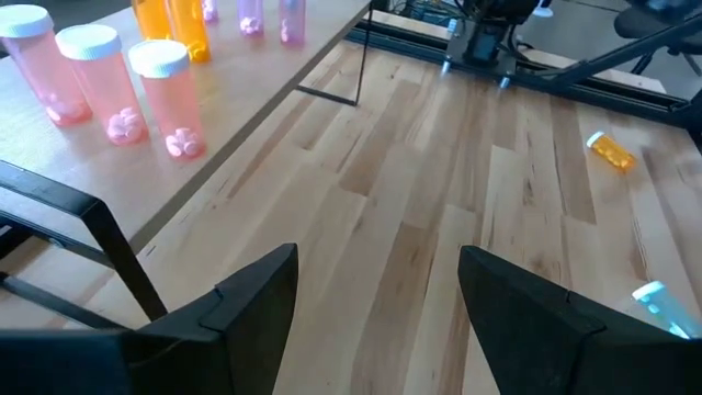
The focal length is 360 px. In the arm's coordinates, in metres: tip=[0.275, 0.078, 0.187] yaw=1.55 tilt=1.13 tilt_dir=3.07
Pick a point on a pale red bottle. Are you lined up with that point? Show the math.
Pale red bottle: at (89, 43)
Going straight down, the gripper lands: below the image
Gap right in the image ≈ -0.139 m
Gap up in the image ≈ 0.109 m
Image right, in the arm's axes = (cos(yaw), sin(yaw)) = (cos(1.55), sin(1.55)) = (0.021, 1.000)
Image up, in the arm's axes = (-sin(yaw), cos(yaw)) = (-1.000, 0.021)
Move = gap right · image right + gap up · image up = -0.139 · (0.021, 1.000) + 0.109 · (-1.000, 0.021) = (-0.112, -0.137) m
Goal = tip + move = (0.275, 0.078) + (-0.112, -0.137) = (0.163, -0.059) m
Length of the move = √((-0.112)² + (-0.137)²) = 0.177 m
Lined up (within 0.02 m)? 0.177 ≥ 0.02, so no
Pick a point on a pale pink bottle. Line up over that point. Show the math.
Pale pink bottle: at (159, 60)
Going straight down, the gripper lands: below the image
Gap right in the image ≈ -0.105 m
Gap up in the image ≈ 0.104 m
Image right, in the arm's axes = (cos(yaw), sin(yaw)) = (cos(1.55), sin(1.55)) = (0.021, 1.000)
Image up, in the arm's axes = (-sin(yaw), cos(yaw)) = (-1.000, 0.021)
Move = gap right · image right + gap up · image up = -0.105 · (0.021, 1.000) + 0.104 · (-1.000, 0.021) = (-0.106, -0.103) m
Goal = tip + move = (0.275, 0.078) + (-0.106, -0.103) = (0.169, -0.025) m
Length of the move = √((-0.106)² + (-0.103)²) = 0.148 m
Lined up before the move (within 0.02 m)? 0.148 ≥ 0.02, so no
